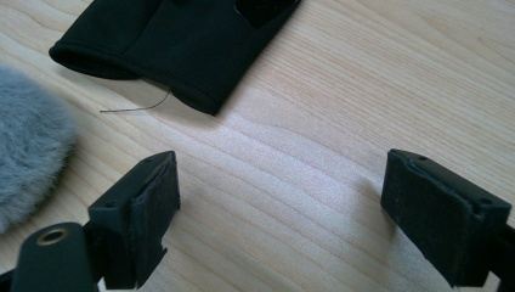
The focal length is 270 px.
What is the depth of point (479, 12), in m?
0.16
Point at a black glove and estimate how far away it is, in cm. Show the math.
Position in the image: (188, 44)
Endpoints: (51, 57), (256, 57)
Size in the image = 256 - 51 = 205 px
Physical size ≈ 9.9 cm
Distance = focal length · physical size / size in the image = 270 · 9.9 / 205 = 13.0 cm
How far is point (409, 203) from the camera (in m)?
0.08
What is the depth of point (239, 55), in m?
0.13
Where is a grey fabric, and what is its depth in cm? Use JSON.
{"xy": [37, 123], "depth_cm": 9.4}
